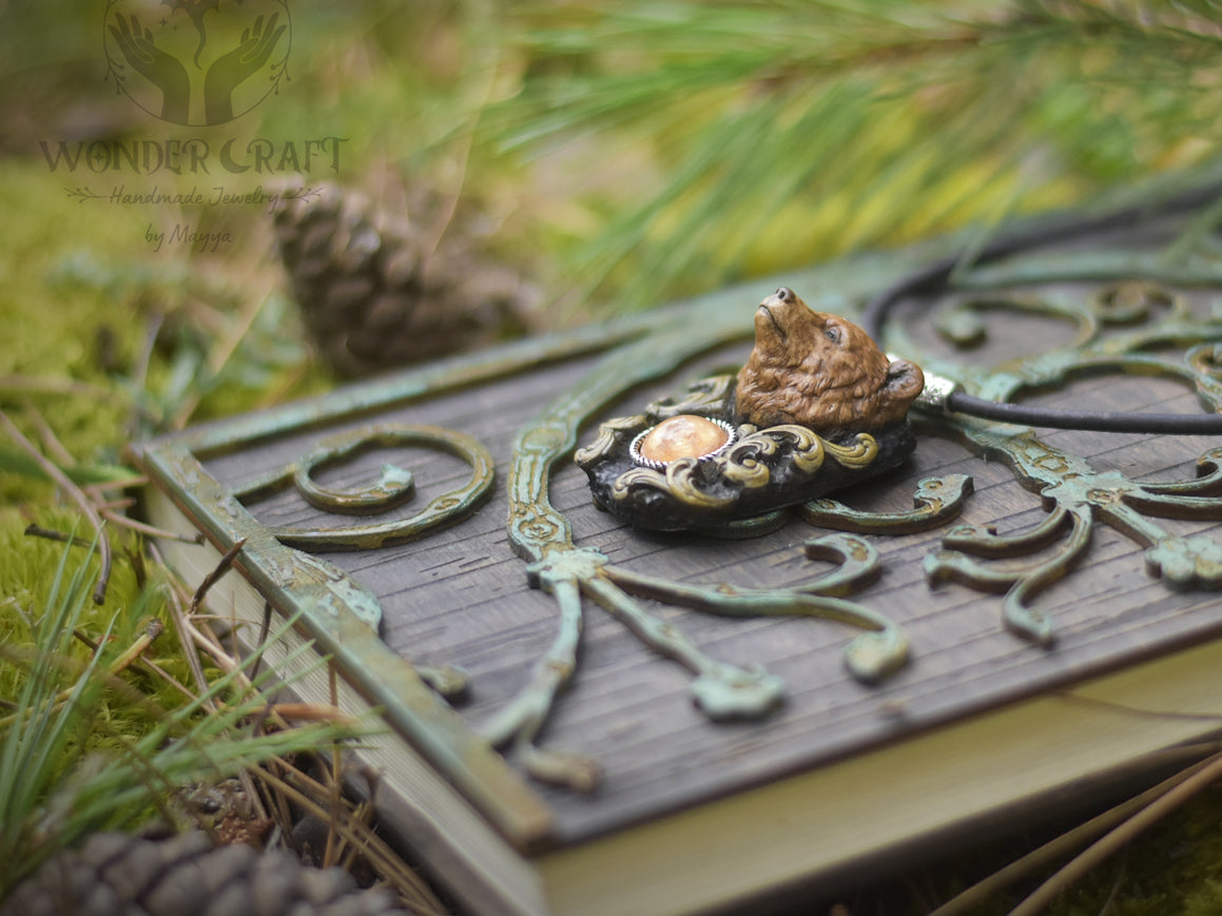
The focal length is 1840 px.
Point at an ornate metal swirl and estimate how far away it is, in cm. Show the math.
Location: (373, 491)
Edges: (239, 501), (492, 470)
Span in the image = √((492 − 239)² + (501 − 470)²) = 255 px
Actual span ≈ 3.8 cm
Depth = focal length × actual span / span in the image = 1840 × 3.8 / 255 = 27.4 cm
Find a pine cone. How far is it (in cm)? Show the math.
Location: (384, 286)
Edges: (274, 231), (521, 331)
Span in the image = √((521 − 274)² + (331 − 231)²) = 266 px
Actual span ≈ 4.9 cm
Depth = focal length × actual span / span in the image = 1840 × 4.9 / 266 = 33.9 cm
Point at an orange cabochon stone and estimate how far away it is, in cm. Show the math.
Location: (683, 437)
Edges: (640, 446), (726, 432)
Span in the image = √((726 − 640)² + (446 − 432)²) = 87 px
Actual span ≈ 1.3 cm
Depth = focal length × actual span / span in the image = 1840 × 1.3 / 87 = 27.5 cm
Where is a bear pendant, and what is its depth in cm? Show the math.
Location: (759, 429)
Edges: (595, 495), (914, 365)
Span in the image = √((914 − 595)² + (495 − 365)²) = 344 px
Actual span ≈ 5.0 cm
Depth = focal length × actual span / span in the image = 1840 × 5.0 / 344 = 26.7 cm
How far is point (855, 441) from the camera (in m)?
0.267
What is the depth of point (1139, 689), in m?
0.243
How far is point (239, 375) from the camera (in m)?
0.352
